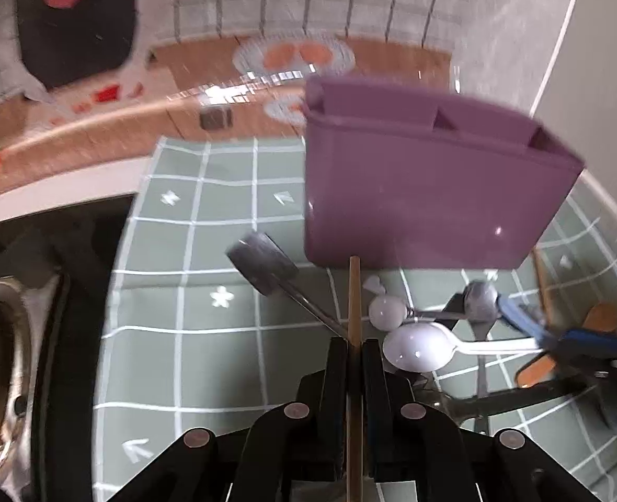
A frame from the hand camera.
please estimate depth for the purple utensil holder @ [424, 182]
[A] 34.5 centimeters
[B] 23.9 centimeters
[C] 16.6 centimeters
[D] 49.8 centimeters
C

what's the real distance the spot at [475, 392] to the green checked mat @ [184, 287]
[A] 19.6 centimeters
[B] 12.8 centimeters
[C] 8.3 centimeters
A

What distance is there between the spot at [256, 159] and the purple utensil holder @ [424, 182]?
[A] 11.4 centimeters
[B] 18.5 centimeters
B

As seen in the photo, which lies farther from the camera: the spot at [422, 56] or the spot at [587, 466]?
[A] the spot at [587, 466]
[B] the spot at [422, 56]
B

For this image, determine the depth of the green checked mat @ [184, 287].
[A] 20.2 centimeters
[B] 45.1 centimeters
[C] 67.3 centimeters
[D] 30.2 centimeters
A

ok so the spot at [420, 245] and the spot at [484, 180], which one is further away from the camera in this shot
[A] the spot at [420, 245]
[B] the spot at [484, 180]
A

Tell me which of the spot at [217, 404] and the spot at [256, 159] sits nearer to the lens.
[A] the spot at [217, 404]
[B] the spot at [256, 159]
A

